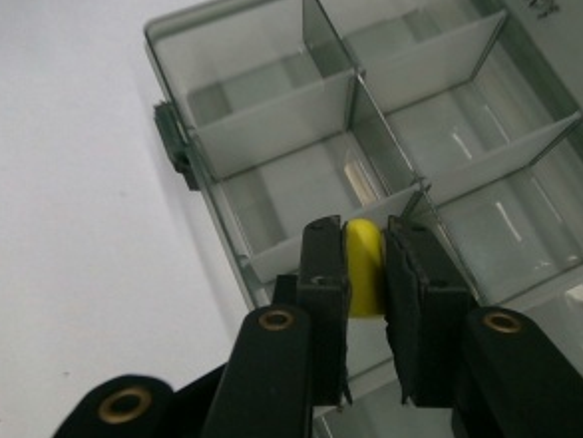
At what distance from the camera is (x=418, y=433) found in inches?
6.05

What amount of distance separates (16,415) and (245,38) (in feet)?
0.558

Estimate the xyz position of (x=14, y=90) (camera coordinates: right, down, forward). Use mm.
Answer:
(-128, -60, 208)

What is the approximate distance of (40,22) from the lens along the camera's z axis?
0.717 ft

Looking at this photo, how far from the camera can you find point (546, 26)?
0.635 ft

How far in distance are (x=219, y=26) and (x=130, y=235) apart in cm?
9.1

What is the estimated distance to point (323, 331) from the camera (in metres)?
0.070

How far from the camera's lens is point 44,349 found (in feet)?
0.565

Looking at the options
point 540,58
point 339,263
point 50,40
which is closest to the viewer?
point 339,263

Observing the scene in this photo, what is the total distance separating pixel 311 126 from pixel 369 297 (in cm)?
10.3

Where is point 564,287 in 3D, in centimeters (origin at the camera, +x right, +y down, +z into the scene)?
(8.5, 2.1, 12.9)

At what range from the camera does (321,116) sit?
0.557 ft

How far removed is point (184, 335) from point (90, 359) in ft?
0.119

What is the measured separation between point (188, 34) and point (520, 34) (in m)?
0.125

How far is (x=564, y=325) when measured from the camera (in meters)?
0.161

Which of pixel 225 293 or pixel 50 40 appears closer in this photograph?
pixel 225 293

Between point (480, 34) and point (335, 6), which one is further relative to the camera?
point (335, 6)

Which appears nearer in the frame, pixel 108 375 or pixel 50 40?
pixel 108 375

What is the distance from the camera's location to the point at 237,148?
166mm

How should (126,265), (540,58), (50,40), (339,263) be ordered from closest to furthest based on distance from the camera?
1. (339,263)
2. (540,58)
3. (126,265)
4. (50,40)

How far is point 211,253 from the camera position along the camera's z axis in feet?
0.589

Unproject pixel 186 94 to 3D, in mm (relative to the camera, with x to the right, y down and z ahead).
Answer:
(-48, -57, 201)

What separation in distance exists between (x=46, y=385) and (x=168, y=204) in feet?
0.269
